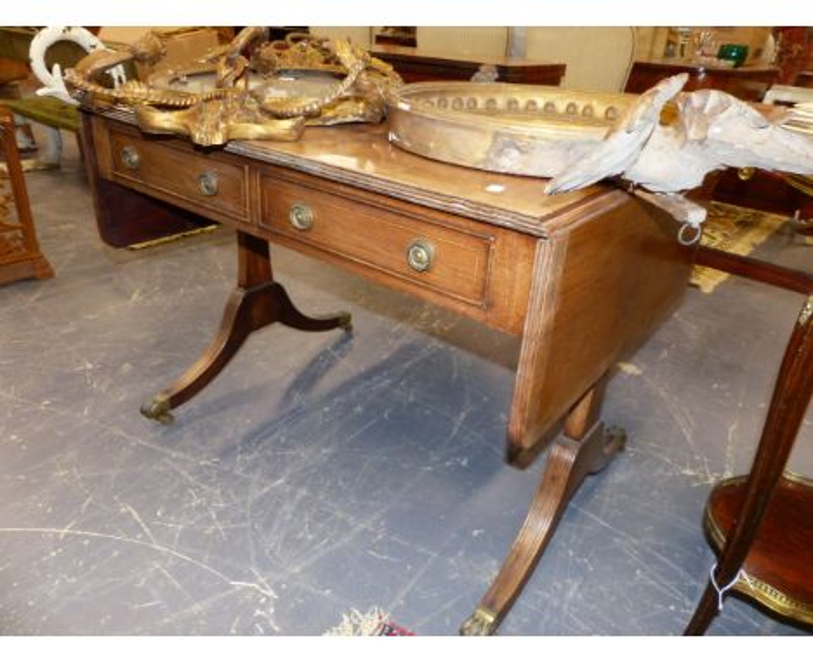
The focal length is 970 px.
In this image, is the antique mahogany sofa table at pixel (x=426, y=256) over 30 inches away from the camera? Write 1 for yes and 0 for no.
1

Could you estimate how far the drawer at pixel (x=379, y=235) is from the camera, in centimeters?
It's about 157.9 centimeters away.

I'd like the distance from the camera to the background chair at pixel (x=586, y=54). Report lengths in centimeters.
371.6 centimeters.

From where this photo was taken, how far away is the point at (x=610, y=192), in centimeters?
Approximately 150.7 centimeters.

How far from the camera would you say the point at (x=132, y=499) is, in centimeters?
The point at (x=132, y=499) sits about 213.7 centimeters away.

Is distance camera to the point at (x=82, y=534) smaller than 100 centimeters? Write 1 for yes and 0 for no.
0

